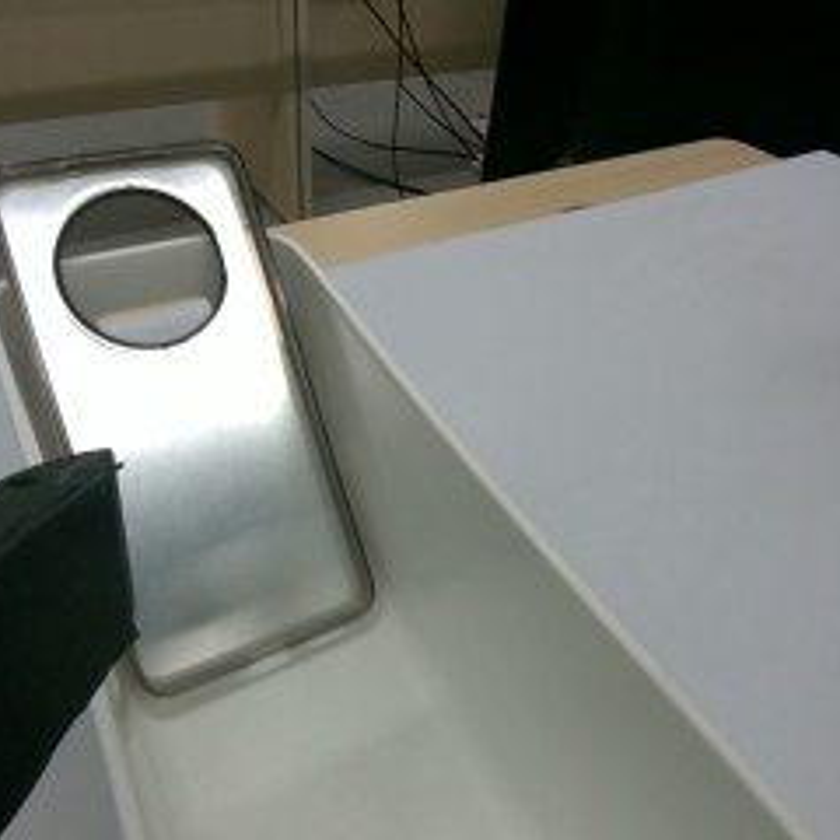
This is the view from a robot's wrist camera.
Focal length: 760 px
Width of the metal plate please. approximately 3.0 inches
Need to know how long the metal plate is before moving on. approximately 6.4 inches
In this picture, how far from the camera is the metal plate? approximately 9.5 inches
